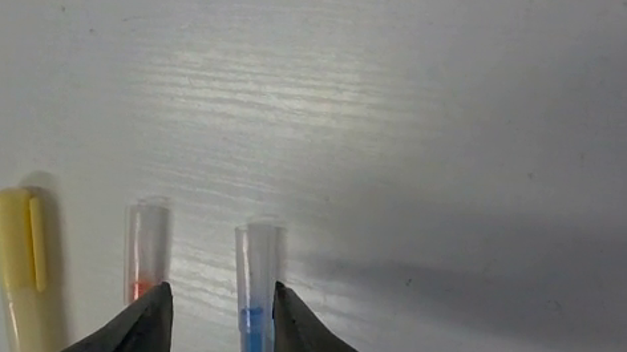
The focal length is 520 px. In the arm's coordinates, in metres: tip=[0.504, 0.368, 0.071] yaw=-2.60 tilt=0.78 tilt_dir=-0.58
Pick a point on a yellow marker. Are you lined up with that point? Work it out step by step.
Yellow marker: pixel (13, 206)
Going straight down, the gripper lands at: (273, 264)
Gap right in the picture ≈ -0.106 m
Gap up in the picture ≈ 0.018 m
Picture right, in the arm's axes = (cos(yaw), sin(yaw)) = (cos(-2.60), sin(-2.60)) = (-0.857, -0.516)
Picture up, in the arm's axes = (-sin(yaw), cos(yaw)) = (0.516, -0.857)
Move = gap right × picture right + gap up × picture up = -0.106 × (-0.857, -0.516) + 0.018 × (0.516, -0.857) = (0.100, 0.039) m
Goal = tip + move = (0.504, 0.368) + (0.100, 0.039) = (0.604, 0.407) m
Length of the move = √(0.100² + 0.039²) = 0.107 m
Lined up (within 0.02 m)? 0.107 ≥ 0.02, so no
